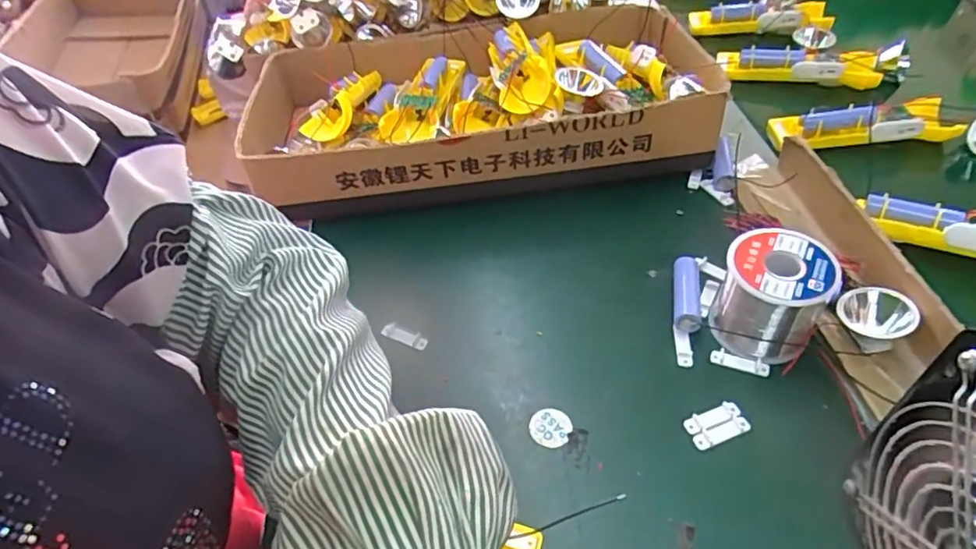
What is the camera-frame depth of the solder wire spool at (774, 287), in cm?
39.3
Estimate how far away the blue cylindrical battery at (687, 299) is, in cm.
42.5
